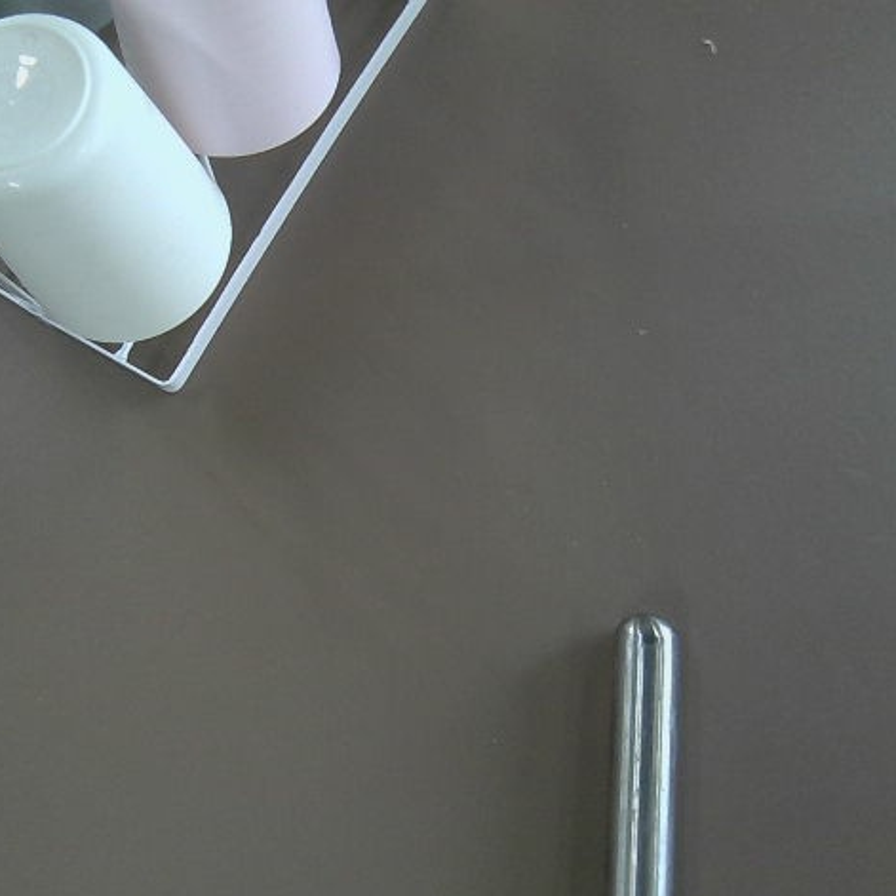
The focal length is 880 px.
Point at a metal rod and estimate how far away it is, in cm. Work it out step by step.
Pixel: (647, 645)
Endpoints: (615, 764), (674, 766)
Apparent span = √((674 - 615)² + (766 - 764)²) = 59 px
True span ≈ 2.2 cm
Distance from the camera = focal length · true span / apparent span = 880 · 2.2 / 59 = 32.8 cm
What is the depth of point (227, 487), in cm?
37.8
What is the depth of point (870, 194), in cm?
38.4
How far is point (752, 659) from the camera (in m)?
0.357
